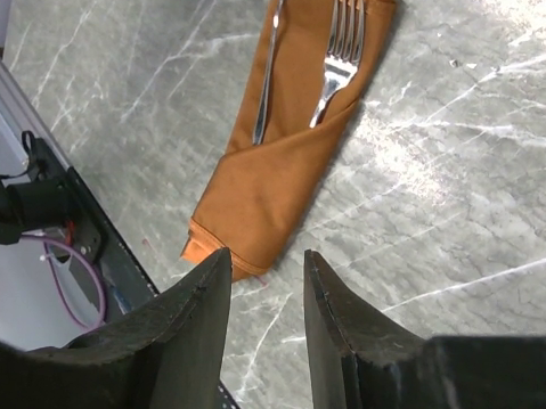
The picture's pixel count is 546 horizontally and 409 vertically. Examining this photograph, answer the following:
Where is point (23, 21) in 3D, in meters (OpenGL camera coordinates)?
(-0.341, 0.251, -0.613)

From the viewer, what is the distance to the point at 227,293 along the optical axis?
0.495 feet

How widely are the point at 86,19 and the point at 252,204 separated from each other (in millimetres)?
328

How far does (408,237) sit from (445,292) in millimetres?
42

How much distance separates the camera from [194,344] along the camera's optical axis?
3.81 inches

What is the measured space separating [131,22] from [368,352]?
470mm

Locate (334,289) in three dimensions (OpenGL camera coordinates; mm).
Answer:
(14, -20, -105)

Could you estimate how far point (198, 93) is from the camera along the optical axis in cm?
40.9

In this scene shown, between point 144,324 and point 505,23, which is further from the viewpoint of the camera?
point 505,23

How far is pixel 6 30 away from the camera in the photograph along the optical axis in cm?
68.5

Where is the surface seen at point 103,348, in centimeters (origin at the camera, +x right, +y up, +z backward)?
(-2.7, -2.3, -7.1)

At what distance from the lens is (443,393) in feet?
0.107

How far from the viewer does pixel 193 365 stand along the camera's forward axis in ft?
0.314

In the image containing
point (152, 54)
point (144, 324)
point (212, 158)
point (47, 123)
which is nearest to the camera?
point (144, 324)

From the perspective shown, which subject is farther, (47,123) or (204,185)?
(47,123)

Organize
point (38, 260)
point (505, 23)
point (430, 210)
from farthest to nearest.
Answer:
point (38, 260)
point (430, 210)
point (505, 23)

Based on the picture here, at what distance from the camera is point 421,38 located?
0.898 ft

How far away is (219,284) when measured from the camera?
131 millimetres

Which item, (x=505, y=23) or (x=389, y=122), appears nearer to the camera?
(x=505, y=23)

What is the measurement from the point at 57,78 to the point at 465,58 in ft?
1.663

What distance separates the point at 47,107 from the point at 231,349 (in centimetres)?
41.7

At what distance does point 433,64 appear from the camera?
0.890ft
